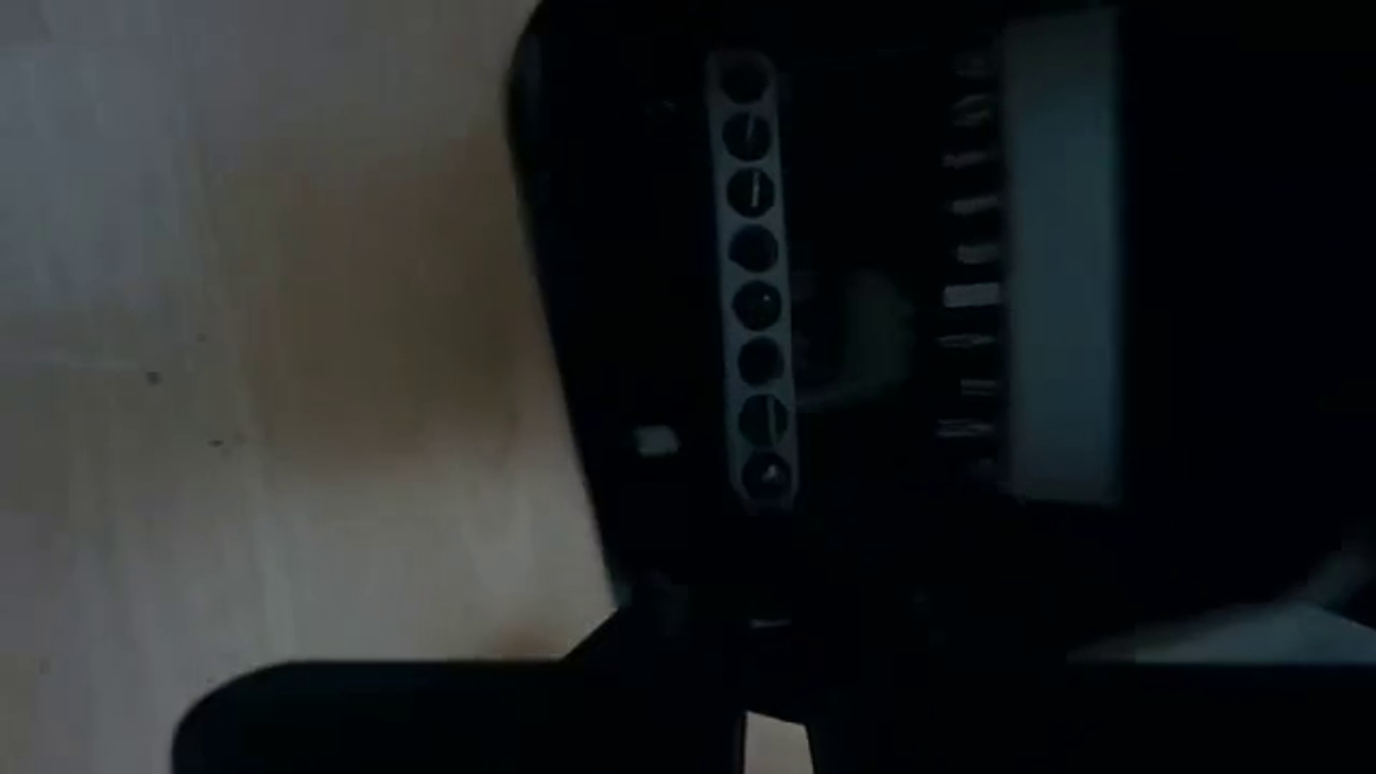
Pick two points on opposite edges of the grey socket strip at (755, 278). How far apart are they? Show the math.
Physical span: about 1.1 cm
Edges: (719, 281), (788, 277)
Span in pixels = sqrt((788 - 719)^2 + (281 - 277)^2) = 69 px
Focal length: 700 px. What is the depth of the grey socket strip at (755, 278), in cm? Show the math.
Distance = focal length * physical span / span in pixels = 700 * 1.1 / 69 = 11.2 cm
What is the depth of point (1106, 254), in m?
0.115
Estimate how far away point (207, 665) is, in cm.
11.6
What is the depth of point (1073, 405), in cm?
11.9
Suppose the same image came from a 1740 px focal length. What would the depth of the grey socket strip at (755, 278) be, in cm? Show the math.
Distance = focal length * physical span / span in pixels = 1740 * 1.1 / 69 = 27.7 cm
